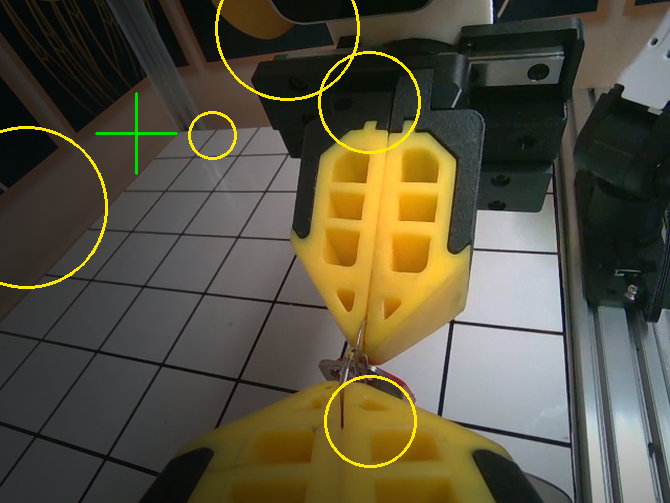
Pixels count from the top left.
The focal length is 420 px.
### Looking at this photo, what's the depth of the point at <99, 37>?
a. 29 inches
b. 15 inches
a

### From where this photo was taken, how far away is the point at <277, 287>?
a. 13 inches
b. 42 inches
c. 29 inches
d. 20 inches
d

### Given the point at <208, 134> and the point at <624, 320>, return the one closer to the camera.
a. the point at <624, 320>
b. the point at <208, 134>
a

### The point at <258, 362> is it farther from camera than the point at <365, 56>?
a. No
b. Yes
b

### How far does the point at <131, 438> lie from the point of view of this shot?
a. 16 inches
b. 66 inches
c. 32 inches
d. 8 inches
a

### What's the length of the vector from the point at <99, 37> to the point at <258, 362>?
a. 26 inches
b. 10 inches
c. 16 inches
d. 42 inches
a

